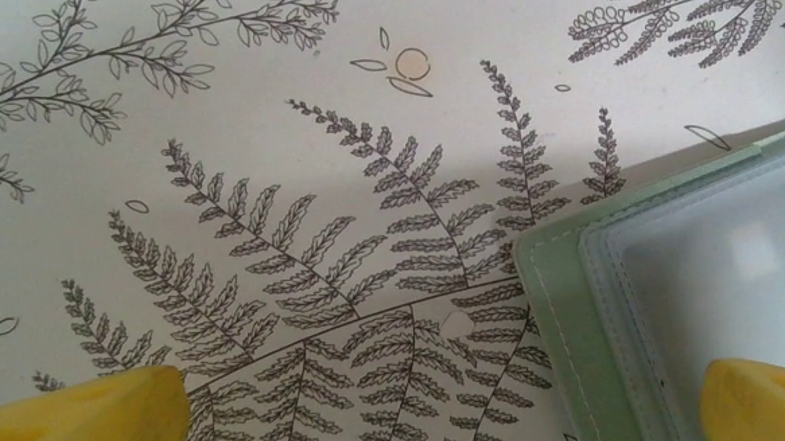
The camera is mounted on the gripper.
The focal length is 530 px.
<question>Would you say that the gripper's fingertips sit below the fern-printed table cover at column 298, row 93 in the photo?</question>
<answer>yes</answer>
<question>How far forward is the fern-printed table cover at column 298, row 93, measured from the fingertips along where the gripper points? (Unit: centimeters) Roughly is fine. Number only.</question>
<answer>4</answer>
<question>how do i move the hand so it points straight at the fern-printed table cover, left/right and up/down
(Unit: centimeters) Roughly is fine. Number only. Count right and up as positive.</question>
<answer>(-3, 4)</answer>
